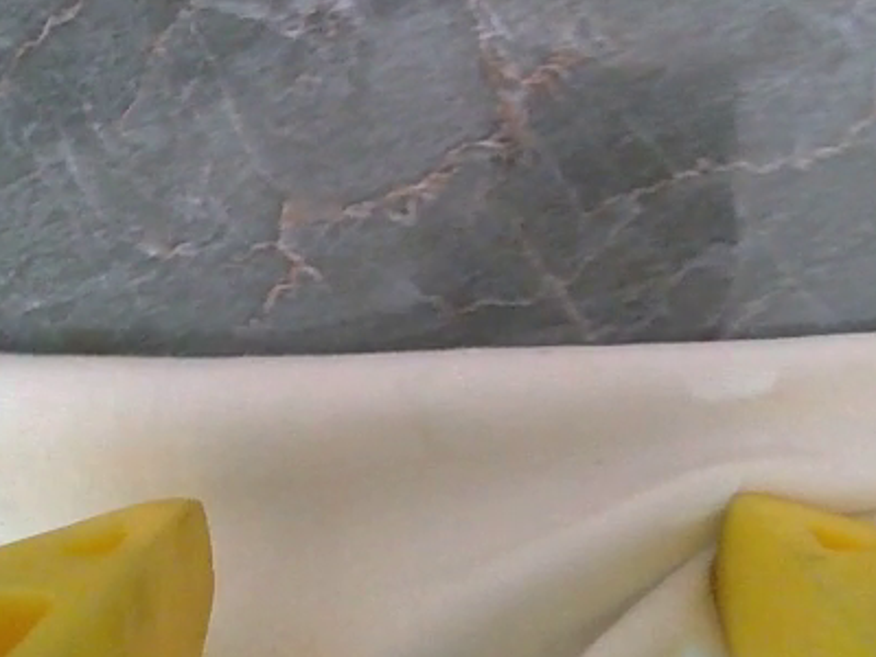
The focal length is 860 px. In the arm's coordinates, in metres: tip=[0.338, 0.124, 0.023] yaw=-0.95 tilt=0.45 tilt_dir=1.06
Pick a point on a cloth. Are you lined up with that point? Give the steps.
Cloth: pixel (465, 539)
Going straight down, the gripper lands at: (475, 519)
Gap right in the picture: about -0.001 m
Gap up in the picture: about -0.003 m
Picture right, in the arm's axes = (cos(yaw), sin(yaw)) = (cos(-0.95), sin(-0.95)) = (0.582, -0.813)
Picture up, in the arm's axes = (-sin(yaw), cos(yaw)) = (0.813, 0.582)
Move = gap right * picture right + gap up * picture up = -0.001 * (0.582, -0.813) + (-0.003) * (0.813, 0.582) = (-0.003, -0.001) m
New position = tip + move = (0.338, 0.124) + (-0.003, -0.001) = (0.335, 0.123) m
Length of the move = sqrt((-0.003)^2 + (-0.001)^2) = 0.003 m
Lined up (within 0.02 m)? 0.003 < 0.02, so yes
